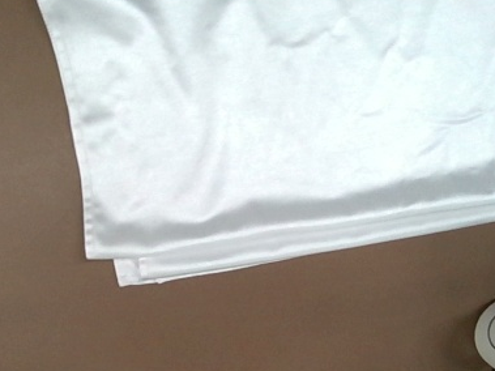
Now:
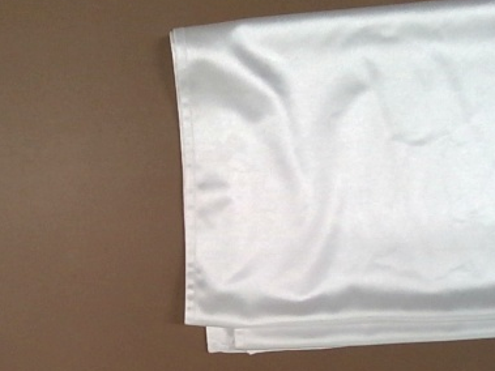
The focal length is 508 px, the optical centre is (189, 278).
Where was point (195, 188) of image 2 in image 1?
[81, 122]
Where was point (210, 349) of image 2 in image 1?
[121, 283]
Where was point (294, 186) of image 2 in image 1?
[178, 106]
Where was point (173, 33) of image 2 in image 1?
out of view
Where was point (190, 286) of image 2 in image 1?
[88, 221]
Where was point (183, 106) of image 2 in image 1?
[56, 40]
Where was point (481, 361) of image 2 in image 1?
[396, 265]
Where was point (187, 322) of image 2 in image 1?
[89, 256]
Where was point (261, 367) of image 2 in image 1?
[174, 296]
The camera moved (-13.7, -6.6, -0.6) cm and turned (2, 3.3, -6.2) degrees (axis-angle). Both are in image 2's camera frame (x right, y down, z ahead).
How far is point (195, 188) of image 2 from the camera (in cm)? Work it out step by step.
Same point in image 1: (81, 122)
Lens distortion: small
Without the rotation = (81, 122) rotated by (-2, -3.3, 6.2) degrees = (68, 127)
Disparity in x = 68 − 195 = -127 px
Pixels from centre = 68 − 189 = -121 px
Depth = (focal length × move right − pixels from centre × move ahead) ÷ disparity = (508 × (-13.7) − (-121) × (-0.6)) ÷ (-127) = (-6959.6 − 72.6) ÷ (-127) = -7032.2 ÷ (-127) = 55.4 cm
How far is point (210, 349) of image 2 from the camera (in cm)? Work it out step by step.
Same point in image 1: (121, 283)
Lens distortion: small
Without the rotation = (121, 283) rotated by (-2, -3.3, 6.2) degrees = (90, 292)
Disparity in x = 90 − 210 = -120 px
Pixels from centre = 90 − 189 = -99 px
Depth = (focal length × move right − pixels from centre × move ahead) ÷ disparity = (508 × (-13.7) − (-99) × (-0.6)) ÷ (-120) = (-6959.6 − 59.4) ÷ (-120) = -7019 ÷ (-120) = 58.5 cm
